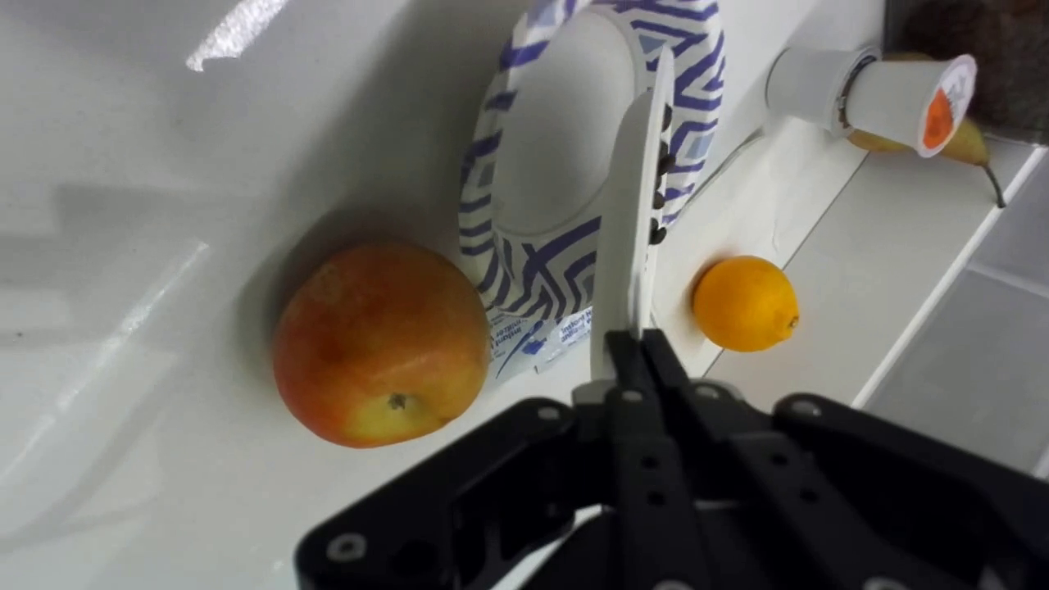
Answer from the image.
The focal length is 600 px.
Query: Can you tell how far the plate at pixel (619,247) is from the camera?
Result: About 17 cm.
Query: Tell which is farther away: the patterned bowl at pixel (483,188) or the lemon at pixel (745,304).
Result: The lemon is deeper.
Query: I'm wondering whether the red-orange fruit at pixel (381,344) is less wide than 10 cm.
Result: yep
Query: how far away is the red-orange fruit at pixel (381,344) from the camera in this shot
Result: Looks like 20 cm.
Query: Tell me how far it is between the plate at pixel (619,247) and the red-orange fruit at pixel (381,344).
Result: ~9 cm
